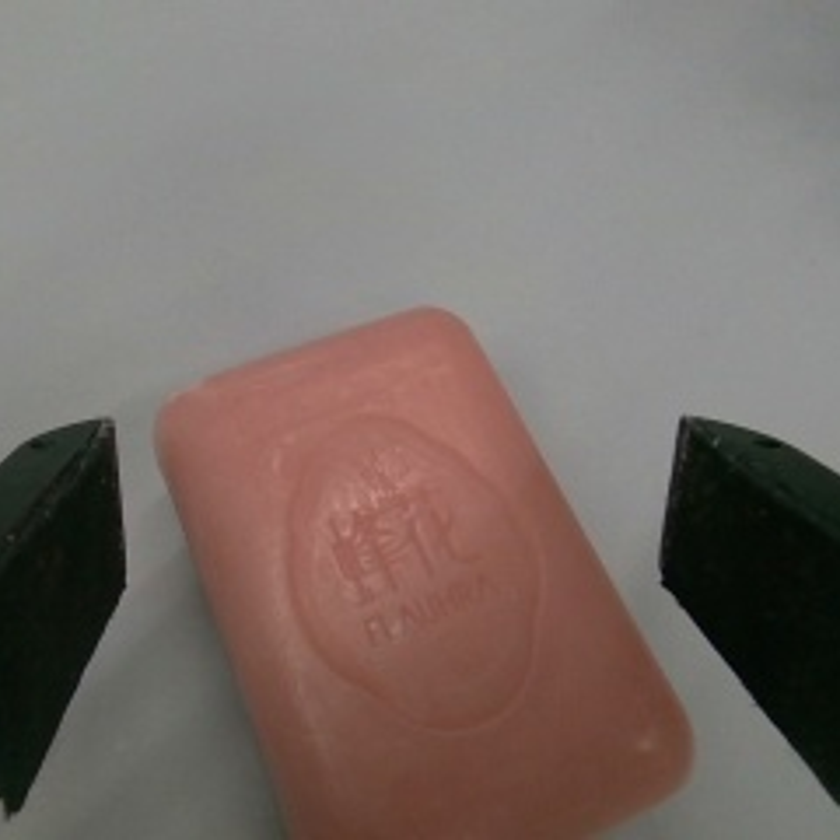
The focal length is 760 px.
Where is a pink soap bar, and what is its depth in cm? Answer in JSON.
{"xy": [467, 708], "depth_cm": 9.5}
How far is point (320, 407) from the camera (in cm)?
11.2
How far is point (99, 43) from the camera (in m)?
0.180
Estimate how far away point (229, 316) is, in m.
0.150
